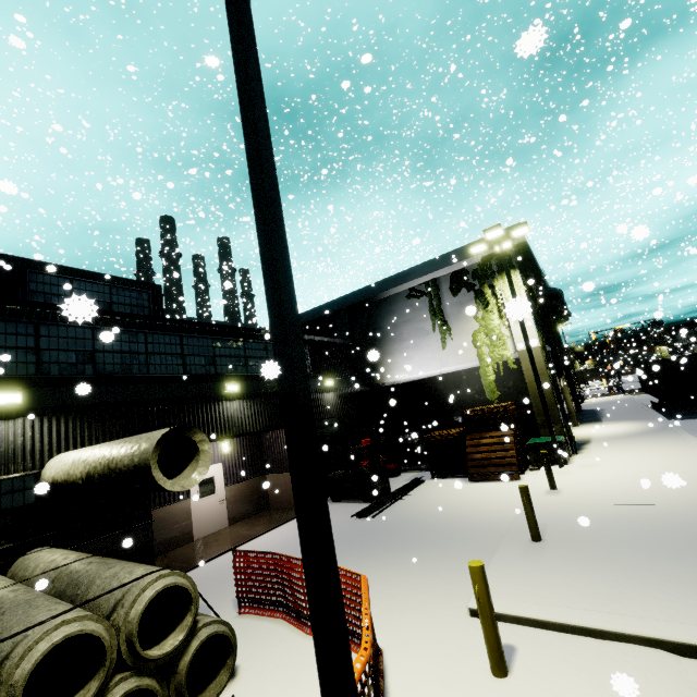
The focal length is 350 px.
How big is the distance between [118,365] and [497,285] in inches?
628

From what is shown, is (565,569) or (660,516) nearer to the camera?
(565,569)

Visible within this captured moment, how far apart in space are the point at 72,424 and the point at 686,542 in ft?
45.4

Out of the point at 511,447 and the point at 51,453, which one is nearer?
the point at 51,453

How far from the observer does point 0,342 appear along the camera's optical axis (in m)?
8.45

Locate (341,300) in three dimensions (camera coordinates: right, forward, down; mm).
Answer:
(-442, 21781, -3029)

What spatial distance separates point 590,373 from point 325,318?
77242 mm

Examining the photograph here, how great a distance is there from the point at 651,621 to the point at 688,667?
1.79 ft

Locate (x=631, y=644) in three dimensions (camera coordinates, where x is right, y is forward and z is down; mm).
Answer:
(3697, 4559, 3868)

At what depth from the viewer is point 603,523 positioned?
796cm

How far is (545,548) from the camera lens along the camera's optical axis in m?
7.27

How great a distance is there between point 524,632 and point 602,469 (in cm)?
946

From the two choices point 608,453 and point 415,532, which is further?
point 608,453

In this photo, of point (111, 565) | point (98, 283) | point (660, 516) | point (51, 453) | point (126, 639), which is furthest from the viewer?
point (98, 283)

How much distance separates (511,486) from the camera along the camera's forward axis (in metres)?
12.7

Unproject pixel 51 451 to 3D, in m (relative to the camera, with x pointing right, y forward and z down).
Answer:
(-7.32, 8.60, 2.54)

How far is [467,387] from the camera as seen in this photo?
2198 cm

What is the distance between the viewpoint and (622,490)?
984cm

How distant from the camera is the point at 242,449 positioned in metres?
15.3

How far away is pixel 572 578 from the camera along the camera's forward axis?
236 inches

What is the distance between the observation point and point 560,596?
5.60m

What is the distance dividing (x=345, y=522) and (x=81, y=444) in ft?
27.0

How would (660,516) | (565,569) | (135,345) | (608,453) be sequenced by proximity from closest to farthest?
(565,569), (660,516), (135,345), (608,453)
